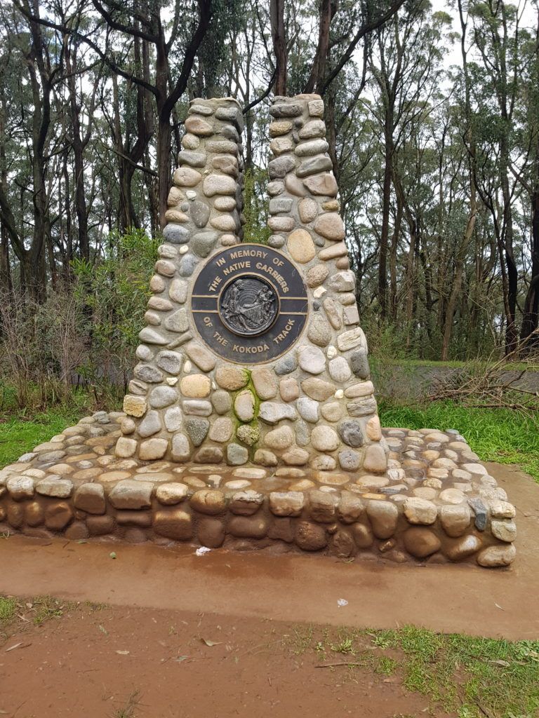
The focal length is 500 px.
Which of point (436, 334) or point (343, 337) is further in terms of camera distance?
point (436, 334)

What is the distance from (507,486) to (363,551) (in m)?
2.08

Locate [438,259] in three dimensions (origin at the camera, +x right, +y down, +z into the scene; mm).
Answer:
(5428, -3180, 16031)

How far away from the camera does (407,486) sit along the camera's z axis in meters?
3.52

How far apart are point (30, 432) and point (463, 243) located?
41.7 ft

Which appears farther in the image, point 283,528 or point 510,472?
point 510,472

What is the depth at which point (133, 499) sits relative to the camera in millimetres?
3320

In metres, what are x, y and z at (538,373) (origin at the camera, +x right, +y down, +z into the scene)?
(5.45, 0.29, 10.14)

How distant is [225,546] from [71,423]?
148 inches

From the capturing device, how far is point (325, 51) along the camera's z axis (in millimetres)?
10484

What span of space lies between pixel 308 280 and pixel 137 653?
2.61 meters

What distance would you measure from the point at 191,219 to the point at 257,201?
421 cm

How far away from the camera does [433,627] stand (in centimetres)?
253

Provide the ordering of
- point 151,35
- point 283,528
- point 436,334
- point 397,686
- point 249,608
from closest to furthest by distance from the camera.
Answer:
point 397,686 < point 249,608 < point 283,528 < point 151,35 < point 436,334

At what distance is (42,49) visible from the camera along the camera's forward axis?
41.2ft

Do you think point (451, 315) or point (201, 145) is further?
point (451, 315)

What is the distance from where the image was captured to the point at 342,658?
2281 millimetres

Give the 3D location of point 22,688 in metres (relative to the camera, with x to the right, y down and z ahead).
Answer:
(-1.02, 1.36, 2.07)

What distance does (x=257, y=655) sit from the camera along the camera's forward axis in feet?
7.58

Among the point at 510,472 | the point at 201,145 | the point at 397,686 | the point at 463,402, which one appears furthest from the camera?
the point at 463,402

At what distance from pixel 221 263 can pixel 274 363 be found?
0.87 metres

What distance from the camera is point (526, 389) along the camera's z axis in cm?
710

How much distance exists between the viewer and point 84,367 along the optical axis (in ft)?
23.3
